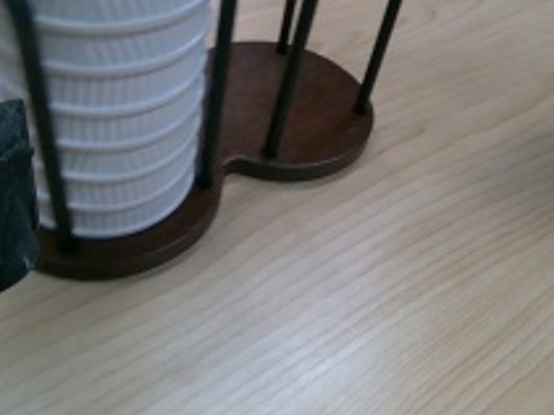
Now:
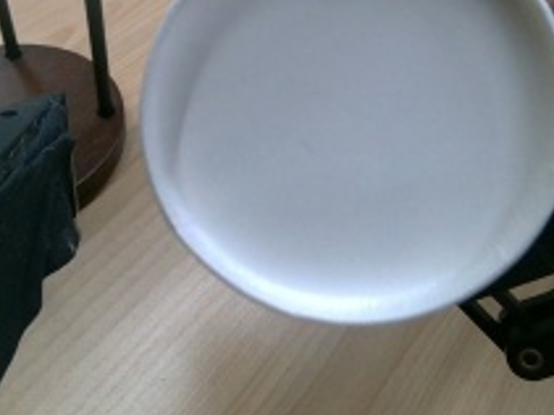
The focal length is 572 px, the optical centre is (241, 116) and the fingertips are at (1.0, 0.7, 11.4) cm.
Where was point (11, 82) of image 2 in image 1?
[279, 72]
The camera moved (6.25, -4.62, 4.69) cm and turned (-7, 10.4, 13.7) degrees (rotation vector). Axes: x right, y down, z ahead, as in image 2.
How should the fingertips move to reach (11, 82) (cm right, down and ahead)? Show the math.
In image 1: (279, 72)
Lens distortion: small
With the camera's turn undone = (279, 72) rotated by (7, -10.4, -13.7) degrees = (155, 5)
Shift in x = 155 − 11 = 144 px
Pixels from centre = 155 − 241 = -86 px
Depth = (focal length × move right − pixels from centre × move ahead) ÷ shift = (572 × 6.25 − (-86) × 4.69) ÷ 144 = (3575 − (-403.34)) ÷ 144 = 3978.34 ÷ 144 = 27.6 cm
Right of the camera = (x − centre x) × depth ÷ focal length = (11 − 241) × 27.6 ÷ 572 = -11.1 cm
Down from the camera = (y − centre y) × depth ÷ focal length = (82 − 116) × 27.6 ÷ 572 = -1.6 cm
From the fingertips = (right, down, depth) − fingertips = (-11.1, -1.6, 27.6) − (1.0, 0.7, 11.4) = (-12.1, -2.3, 16.2) cm
Between the fingers? no
